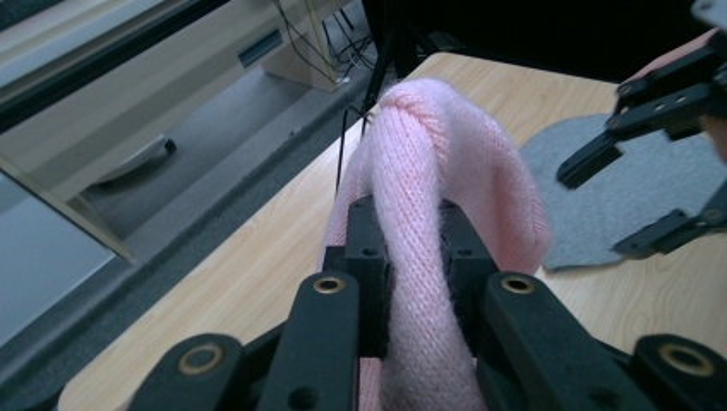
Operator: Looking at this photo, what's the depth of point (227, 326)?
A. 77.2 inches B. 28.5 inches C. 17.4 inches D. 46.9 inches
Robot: C
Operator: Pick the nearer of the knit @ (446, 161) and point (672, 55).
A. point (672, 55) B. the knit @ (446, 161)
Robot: B
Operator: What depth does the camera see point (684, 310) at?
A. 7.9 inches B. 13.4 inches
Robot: B
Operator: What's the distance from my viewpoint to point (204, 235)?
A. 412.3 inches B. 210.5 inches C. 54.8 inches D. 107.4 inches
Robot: C
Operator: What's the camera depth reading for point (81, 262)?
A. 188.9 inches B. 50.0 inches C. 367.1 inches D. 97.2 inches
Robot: B
